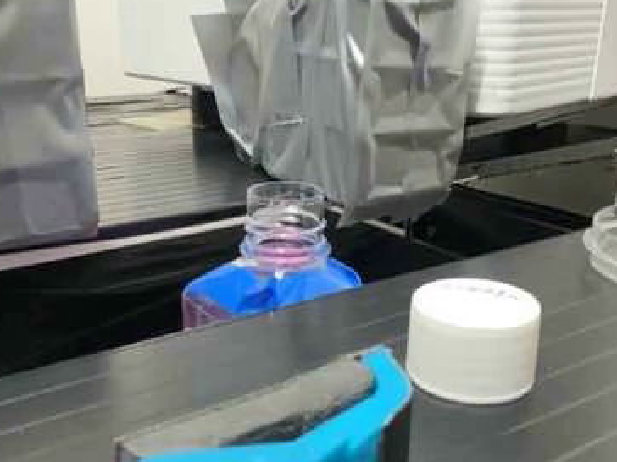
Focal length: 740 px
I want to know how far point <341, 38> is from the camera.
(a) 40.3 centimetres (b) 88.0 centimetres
a
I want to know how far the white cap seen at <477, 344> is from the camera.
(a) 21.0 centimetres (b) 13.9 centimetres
a
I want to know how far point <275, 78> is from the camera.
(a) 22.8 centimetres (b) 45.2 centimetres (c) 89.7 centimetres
b
